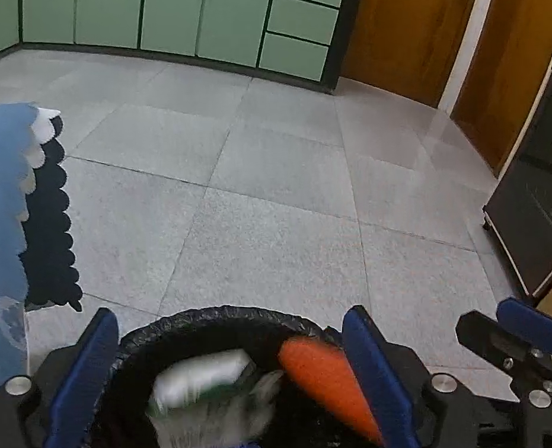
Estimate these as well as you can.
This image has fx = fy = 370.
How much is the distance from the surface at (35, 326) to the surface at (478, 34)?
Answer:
About 2.84 m apart.
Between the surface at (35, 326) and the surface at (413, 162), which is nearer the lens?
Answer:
It looks like the surface at (35, 326) is nearer.
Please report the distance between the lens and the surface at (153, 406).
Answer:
It's roughly 0.39 m from the lens.
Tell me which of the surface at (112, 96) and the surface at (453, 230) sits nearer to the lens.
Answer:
The surface at (453, 230) is nearer.
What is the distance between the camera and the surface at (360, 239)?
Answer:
That's 1.07 m.
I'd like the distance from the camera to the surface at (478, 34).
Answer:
It's 2.01 m away.
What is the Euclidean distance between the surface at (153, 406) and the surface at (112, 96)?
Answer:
Roughly 1.45 m in a straight line.
